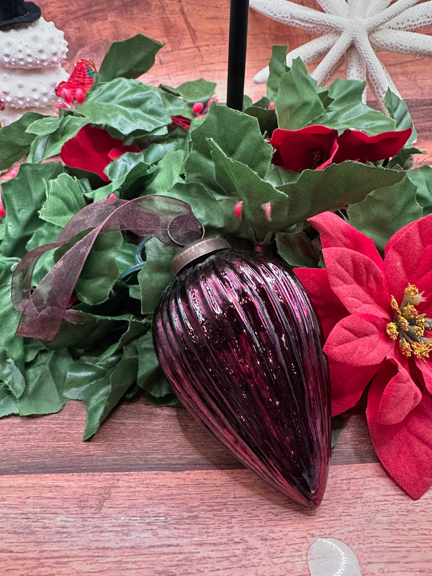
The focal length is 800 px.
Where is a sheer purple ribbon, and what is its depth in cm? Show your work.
Location: (72, 263)
Endpoints: (17, 309), (175, 198)
Size in the image = sqrt((175 - 17)^2 + (309 - 198)^2) = 193 px
Real size: about 9.4 cm
Depth = focal length * real size / size in the image = 800 * 9.4 / 193 = 39.0 cm
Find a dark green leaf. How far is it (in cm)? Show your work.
Location: (335, 188)
Endpoints: (290, 201), (404, 172)
Size in the image = sqrt((404 - 290)^2 + (201 - 172)^2) = 118 px
Real size: about 5.5 cm
Depth = focal length * real size / size in the image = 800 * 5.5 / 118 = 37.3 cm
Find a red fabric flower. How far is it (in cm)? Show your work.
Location: (332, 147)
Endpoints: (275, 149), (406, 141)
Size in the image = sqrt((406 - 275)^2 + (149 - 141)^2) = 131 px
Real size: about 7.0 cm
Depth = focal length * real size / size in the image = 800 * 7.0 / 131 = 42.7 cm
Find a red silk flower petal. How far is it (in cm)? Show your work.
Location: (370, 145)
Endpoints: (336, 153), (409, 137)
Size in the image = sqrt((409 - 336)^2 + (153 - 137)^2) = 75 px
Real size: about 4.0 cm
Depth = focal length * real size / size in the image = 800 * 4.0 / 75 = 42.7 cm
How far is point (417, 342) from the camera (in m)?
0.379
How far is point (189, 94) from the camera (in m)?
0.539
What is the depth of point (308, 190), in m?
0.371
